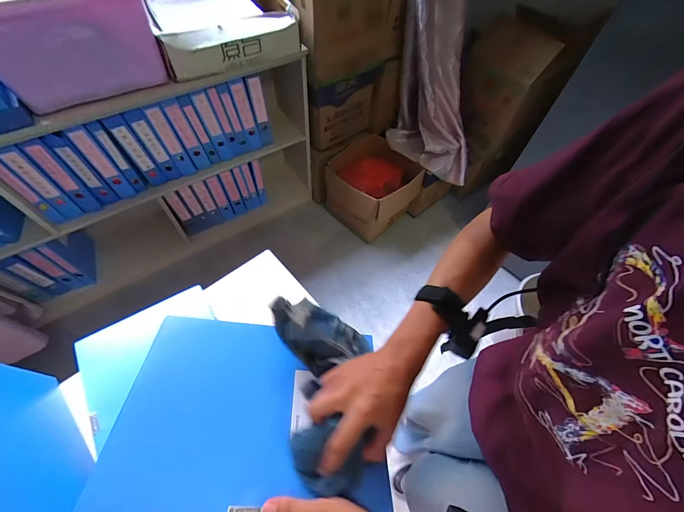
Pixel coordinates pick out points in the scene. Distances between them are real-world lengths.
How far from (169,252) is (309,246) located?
28.11 inches

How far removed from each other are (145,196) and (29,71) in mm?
498

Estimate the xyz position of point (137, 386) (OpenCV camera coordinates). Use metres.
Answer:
(-0.265, 0.169, 0.399)

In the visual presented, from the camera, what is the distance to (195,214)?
4.626 feet

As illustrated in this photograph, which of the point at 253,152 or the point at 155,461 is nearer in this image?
the point at 155,461

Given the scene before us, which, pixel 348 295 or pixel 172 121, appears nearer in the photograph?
pixel 172 121

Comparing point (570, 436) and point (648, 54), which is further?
point (648, 54)

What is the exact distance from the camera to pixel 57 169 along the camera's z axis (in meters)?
0.96

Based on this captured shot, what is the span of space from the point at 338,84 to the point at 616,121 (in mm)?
1137

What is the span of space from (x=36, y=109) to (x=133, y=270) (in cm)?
76.2

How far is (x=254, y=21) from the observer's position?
100.7 cm

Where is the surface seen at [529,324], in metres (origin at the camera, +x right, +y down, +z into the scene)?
(0.310, 0.113, 0.509)

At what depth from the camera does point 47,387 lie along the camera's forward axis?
0.53 metres

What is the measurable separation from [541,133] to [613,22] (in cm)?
33.0

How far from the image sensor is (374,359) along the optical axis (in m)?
0.38

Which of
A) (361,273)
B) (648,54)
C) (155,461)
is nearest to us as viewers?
(155,461)

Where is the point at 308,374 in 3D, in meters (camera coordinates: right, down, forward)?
(-0.048, 0.168, 0.434)

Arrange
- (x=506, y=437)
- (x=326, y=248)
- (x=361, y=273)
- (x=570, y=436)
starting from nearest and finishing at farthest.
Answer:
(x=570, y=436), (x=506, y=437), (x=361, y=273), (x=326, y=248)

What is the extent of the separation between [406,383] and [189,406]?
11.22 inches

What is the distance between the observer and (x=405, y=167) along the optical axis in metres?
1.48

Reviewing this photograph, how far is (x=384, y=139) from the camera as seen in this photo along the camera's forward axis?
5.071 ft

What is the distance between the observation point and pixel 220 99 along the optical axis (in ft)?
3.55

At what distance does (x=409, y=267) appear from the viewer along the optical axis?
1.55 m
